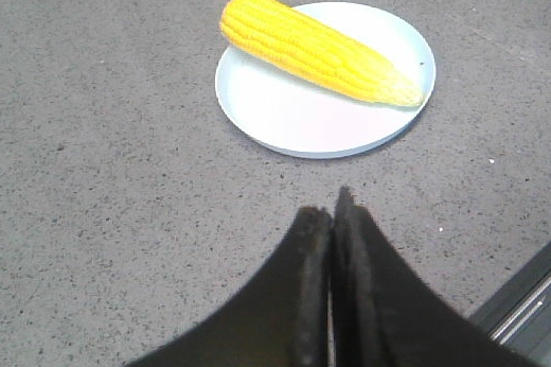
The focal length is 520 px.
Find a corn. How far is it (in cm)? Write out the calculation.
Location: (262, 25)
Endpoints: (225, 8), (420, 103)
Size in the image = sqrt((420 - 225)^2 + (103 - 8)^2) = 217 px
Physical size ≈ 18.0 cm
Distance = focal length * physical size / size in the image = 520 * 18.0 / 217 = 43.1 cm
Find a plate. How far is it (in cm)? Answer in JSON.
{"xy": [297, 118], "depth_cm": 41.8}
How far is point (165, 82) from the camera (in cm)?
46.6
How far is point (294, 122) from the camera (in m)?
0.416
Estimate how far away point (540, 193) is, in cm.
36.3
